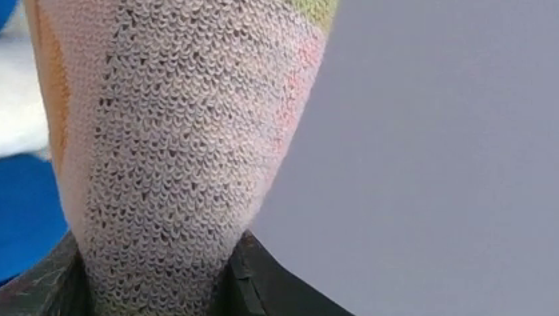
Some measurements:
Q1. Could you check if point (188, 270) is closer to the camera than 0.16 metres? Return JSON.
A1. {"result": true}

Q2. closer to camera: point (16, 296) or point (430, 12)? Return JSON.
A2. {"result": "point (16, 296)"}

Q3. Next, the distance between point (16, 296) and point (188, 270). Answer in meters. Return JSON.
A3. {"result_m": 0.032}

Q4. Depth reading at point (518, 248) in meters? Return JSON.
A4. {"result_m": 0.305}

Q5. Straight-line distance, point (518, 248) to point (198, 32) in meters? Return JSON.
A5. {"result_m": 0.261}

